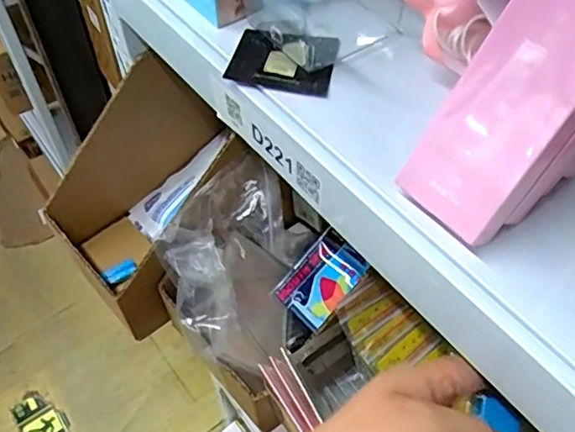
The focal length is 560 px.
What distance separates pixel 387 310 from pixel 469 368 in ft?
0.40

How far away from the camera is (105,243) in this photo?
674 mm

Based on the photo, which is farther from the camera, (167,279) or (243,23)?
(167,279)

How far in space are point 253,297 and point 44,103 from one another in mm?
1069

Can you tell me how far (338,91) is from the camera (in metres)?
0.38

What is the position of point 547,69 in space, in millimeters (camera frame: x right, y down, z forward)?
(118, -67, 256)

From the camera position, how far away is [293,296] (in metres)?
0.55

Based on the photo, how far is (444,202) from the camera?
288mm

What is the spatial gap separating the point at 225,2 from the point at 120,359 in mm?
1498

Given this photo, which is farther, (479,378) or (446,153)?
(479,378)

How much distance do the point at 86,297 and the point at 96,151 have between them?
4.514 feet

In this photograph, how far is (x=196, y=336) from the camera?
0.49m

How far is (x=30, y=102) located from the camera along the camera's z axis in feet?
4.52

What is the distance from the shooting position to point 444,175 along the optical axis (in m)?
0.29

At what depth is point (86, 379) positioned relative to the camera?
167.2 cm

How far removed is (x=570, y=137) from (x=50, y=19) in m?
1.22

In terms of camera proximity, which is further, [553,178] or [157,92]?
[157,92]

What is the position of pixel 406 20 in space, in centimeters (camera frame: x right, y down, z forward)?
(8.6, -14.1, 40.6)

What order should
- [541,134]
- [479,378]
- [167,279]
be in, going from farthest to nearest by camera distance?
[167,279], [479,378], [541,134]

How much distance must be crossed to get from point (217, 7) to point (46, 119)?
1174mm

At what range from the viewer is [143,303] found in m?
0.54

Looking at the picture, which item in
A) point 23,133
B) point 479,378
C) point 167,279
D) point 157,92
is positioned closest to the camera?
point 479,378

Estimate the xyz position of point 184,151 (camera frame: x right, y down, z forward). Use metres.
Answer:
(-0.125, -0.078, 0.678)
